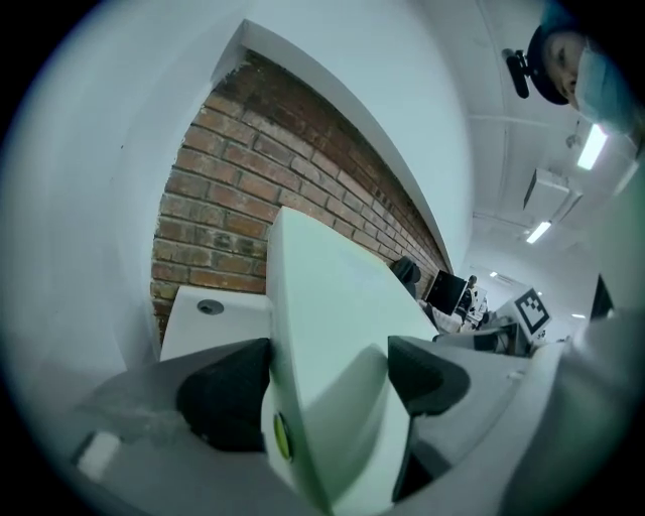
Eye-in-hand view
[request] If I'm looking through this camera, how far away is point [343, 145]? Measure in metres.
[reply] 0.479 m
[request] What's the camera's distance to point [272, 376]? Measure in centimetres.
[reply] 6.8 cm
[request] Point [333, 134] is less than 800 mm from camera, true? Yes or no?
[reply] yes
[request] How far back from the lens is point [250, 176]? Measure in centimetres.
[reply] 35.6 cm
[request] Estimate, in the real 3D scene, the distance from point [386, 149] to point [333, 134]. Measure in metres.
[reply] 0.208 m
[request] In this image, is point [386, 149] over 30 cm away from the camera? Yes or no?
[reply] yes
